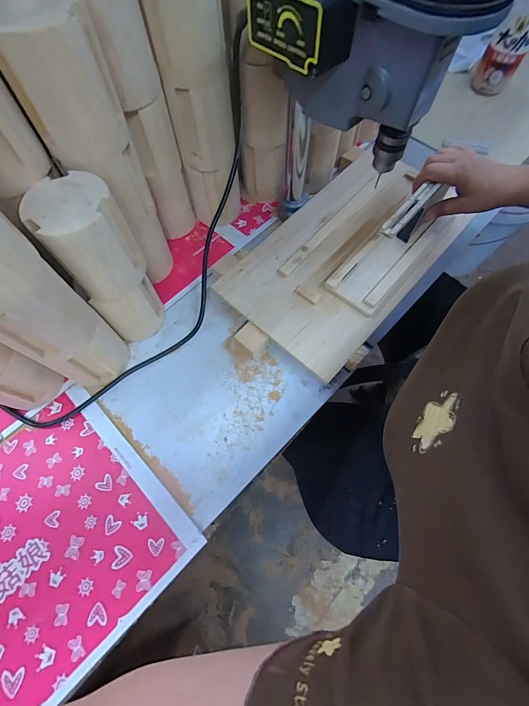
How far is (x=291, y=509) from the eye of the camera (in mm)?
993

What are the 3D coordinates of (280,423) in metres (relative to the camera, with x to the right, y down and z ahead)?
(0.021, 0.089, 0.406)

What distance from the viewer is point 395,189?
518mm

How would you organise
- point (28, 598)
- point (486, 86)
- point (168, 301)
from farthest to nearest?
1. point (486, 86)
2. point (168, 301)
3. point (28, 598)

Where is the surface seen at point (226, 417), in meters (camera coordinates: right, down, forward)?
(-0.048, 0.082, 0.409)

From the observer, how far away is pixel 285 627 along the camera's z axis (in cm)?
87.8

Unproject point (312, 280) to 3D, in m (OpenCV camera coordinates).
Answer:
(0.068, -0.102, 0.447)

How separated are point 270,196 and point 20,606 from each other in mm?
625

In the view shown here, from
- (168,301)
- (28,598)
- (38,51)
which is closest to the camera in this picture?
(38,51)

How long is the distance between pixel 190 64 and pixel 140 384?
1.203 feet

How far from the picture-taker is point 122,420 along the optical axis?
408 mm

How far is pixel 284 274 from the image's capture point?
1.481ft

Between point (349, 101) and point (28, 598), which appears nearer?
point (349, 101)

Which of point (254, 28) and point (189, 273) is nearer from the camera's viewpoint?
point (254, 28)

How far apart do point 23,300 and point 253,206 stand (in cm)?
40.7

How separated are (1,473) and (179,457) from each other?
214mm

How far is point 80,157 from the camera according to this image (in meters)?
0.300

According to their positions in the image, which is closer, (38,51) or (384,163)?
(38,51)

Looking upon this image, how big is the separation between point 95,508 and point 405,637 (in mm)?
351

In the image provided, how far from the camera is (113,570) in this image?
0.340 m

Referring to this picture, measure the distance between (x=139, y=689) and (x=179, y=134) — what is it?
0.506 metres

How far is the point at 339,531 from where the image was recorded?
494mm

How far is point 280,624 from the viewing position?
2.888 ft
